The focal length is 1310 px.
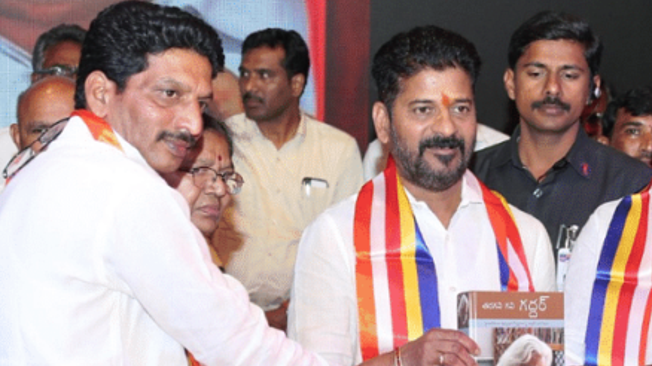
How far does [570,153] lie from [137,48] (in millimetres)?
1815

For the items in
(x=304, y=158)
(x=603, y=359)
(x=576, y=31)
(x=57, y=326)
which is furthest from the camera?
(x=304, y=158)

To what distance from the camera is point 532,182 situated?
395cm

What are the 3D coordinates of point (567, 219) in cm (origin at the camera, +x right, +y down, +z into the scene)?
(71, 11, 380)

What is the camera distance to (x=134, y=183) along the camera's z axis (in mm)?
2261

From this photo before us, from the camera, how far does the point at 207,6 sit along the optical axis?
18.6 ft

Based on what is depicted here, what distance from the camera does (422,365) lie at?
111 inches

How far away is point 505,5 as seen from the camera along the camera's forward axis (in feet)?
18.6

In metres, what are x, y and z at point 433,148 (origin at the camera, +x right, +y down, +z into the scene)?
(0.26, -0.08, 3.08)

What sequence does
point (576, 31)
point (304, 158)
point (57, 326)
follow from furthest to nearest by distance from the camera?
1. point (304, 158)
2. point (576, 31)
3. point (57, 326)

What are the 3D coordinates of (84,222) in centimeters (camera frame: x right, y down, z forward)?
(-40, 7, 223)

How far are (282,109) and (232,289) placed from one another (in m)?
2.95

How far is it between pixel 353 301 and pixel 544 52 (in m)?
1.42

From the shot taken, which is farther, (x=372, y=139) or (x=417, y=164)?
(x=372, y=139)

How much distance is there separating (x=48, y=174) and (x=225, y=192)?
106cm

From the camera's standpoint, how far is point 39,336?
2198 millimetres

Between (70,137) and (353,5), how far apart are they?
3.46 metres

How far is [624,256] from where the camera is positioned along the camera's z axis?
3007mm

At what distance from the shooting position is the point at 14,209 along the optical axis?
2289mm

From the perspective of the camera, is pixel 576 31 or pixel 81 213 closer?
pixel 81 213

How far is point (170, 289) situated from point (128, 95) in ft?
1.46

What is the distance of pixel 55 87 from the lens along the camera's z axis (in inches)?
157

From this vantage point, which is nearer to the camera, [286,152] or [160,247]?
[160,247]
